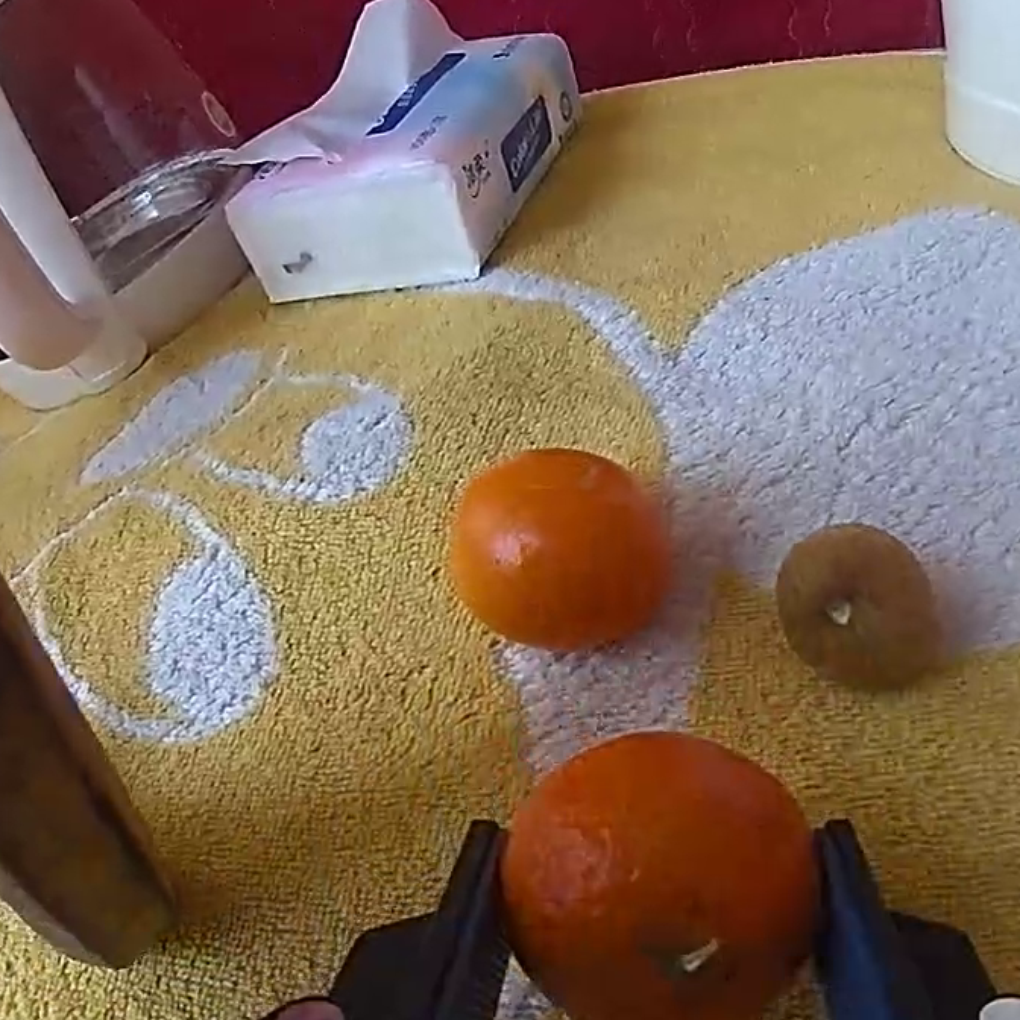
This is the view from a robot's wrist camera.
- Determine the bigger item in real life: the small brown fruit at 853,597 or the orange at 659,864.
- the orange
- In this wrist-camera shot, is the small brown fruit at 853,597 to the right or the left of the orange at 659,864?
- right
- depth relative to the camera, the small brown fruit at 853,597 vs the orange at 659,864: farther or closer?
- farther
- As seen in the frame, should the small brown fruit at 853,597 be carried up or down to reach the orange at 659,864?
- down
